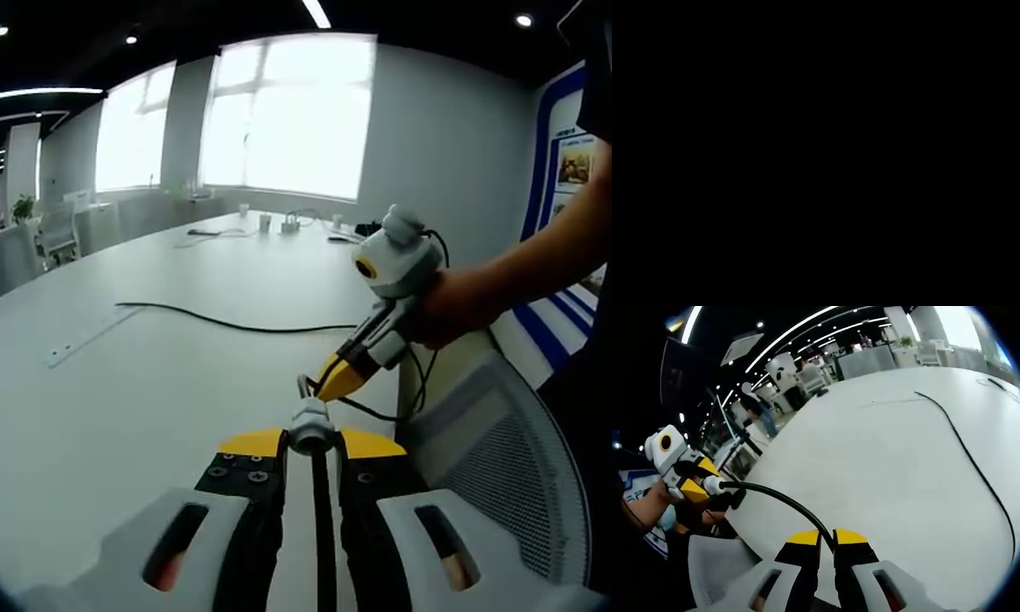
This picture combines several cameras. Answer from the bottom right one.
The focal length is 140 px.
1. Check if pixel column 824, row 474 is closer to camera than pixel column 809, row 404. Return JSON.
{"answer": true}
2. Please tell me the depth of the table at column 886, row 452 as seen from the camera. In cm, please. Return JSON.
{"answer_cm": 27.9}
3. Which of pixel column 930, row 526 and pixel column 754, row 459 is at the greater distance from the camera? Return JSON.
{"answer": "pixel column 754, row 459"}
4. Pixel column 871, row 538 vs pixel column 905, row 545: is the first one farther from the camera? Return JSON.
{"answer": true}
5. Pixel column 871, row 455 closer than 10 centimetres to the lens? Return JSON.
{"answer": false}
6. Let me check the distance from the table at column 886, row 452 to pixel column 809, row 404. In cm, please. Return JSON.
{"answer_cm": 75.9}
